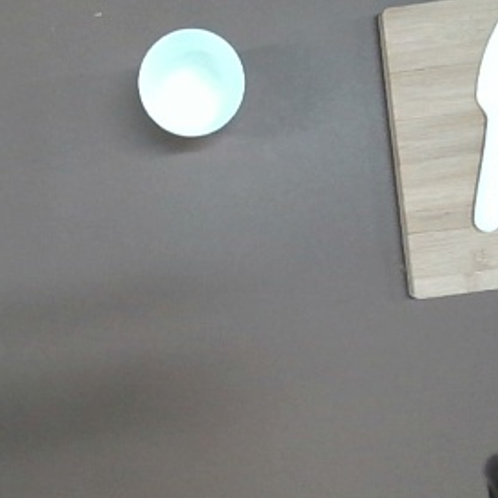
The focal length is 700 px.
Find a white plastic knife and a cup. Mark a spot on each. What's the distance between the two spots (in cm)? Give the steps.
White plastic knife: at (495, 62), depth ~ 55.9 cm
Cup: at (189, 71), depth ~ 56.2 cm
Gap across the image ~ 24.5 cm
Depth gap = 56.2 - 55.9 = 0.3 cm
Total distance = sqrt(gap across the image**2 + depth gap**2) = sqrt(24.5**2 + 0.3**2) = 24.5 cm
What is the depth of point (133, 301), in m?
0.60
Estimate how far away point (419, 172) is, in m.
0.57
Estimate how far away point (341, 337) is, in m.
0.60
